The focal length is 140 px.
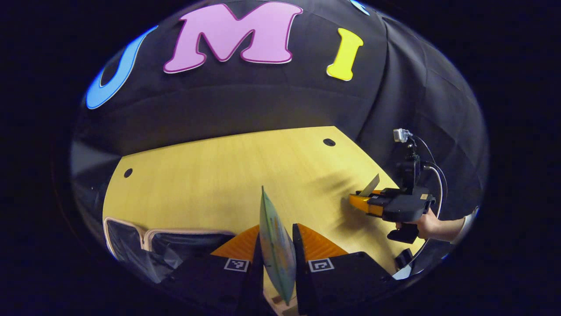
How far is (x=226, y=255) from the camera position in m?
0.070

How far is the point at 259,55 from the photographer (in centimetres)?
28.2

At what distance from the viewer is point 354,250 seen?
0.243 m

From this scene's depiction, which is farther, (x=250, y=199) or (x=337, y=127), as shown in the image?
(x=337, y=127)

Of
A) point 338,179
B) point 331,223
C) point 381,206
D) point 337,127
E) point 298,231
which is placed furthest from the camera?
point 337,127

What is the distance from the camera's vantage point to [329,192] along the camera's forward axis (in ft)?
1.255

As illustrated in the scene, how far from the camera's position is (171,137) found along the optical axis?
0.399 meters

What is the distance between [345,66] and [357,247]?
2.229ft

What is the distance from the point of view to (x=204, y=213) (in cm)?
28.2

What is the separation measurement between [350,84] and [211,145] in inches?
25.51

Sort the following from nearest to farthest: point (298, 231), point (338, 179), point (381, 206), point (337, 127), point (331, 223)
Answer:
point (298, 231)
point (381, 206)
point (331, 223)
point (338, 179)
point (337, 127)

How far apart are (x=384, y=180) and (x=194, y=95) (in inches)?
29.63

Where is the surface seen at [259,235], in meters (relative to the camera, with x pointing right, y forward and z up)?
(-0.018, 0.107, -0.075)

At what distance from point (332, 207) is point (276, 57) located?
0.509m

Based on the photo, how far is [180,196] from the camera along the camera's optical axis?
30.2 cm

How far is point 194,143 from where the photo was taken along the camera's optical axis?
46.9 cm

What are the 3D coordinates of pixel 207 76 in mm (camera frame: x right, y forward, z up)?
(-201, 283, 264)

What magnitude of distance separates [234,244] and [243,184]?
0.286 m

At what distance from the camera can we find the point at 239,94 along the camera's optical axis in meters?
0.374

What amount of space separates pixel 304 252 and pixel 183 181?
0.401 meters

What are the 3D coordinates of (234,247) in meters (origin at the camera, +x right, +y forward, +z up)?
(-0.035, 0.083, -0.075)

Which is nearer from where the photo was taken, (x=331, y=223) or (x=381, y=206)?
(x=381, y=206)

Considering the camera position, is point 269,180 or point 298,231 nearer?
point 298,231
